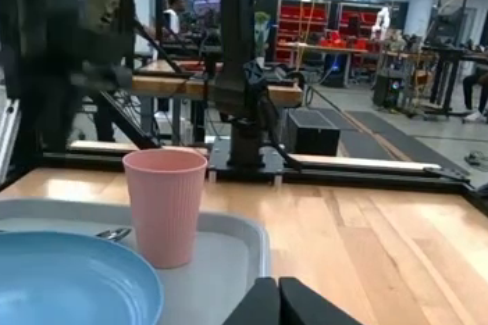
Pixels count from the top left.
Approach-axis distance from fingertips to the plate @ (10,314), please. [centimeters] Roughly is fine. 22 cm or so.
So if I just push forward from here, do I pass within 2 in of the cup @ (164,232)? no
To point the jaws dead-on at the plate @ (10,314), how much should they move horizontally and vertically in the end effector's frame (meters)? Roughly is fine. Go 0.20 m left and 0.14 m down.
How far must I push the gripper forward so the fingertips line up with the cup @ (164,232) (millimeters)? Roughly 311 mm.
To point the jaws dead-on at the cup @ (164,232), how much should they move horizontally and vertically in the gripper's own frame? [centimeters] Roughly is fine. It's 9 cm left and 11 cm down.
